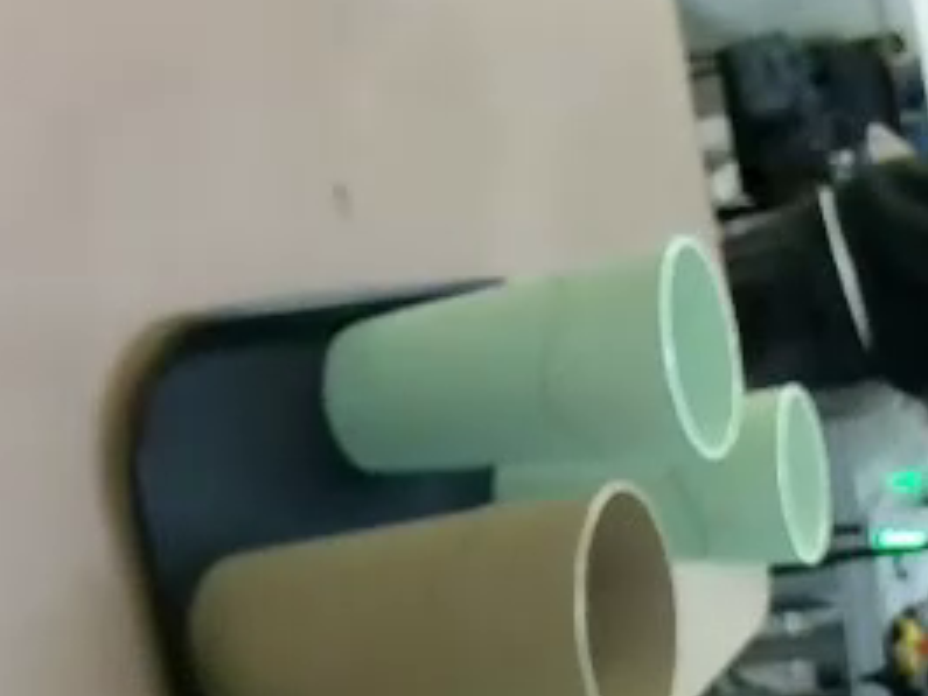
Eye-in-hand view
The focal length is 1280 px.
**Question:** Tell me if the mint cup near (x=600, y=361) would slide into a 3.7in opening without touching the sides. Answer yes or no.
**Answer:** yes

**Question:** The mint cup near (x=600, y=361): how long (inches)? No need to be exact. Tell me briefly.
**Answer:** Best guess, 7in.

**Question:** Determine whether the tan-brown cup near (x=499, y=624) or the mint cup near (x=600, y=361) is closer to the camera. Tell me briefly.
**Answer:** The tan-brown cup is the nearer one.

